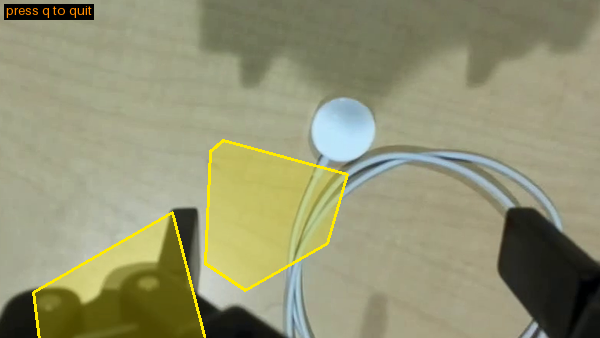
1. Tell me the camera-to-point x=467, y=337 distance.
27.4cm.
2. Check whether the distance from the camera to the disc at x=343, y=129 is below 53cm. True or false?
True.
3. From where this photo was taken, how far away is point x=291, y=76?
Around 24.3cm.
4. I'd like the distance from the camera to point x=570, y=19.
25.1cm, roughly.
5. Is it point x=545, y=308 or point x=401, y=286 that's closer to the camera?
Point x=545, y=308 sits closer.
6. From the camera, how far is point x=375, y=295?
26.6cm from the camera.
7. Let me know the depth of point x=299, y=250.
Maybe 25.3cm.
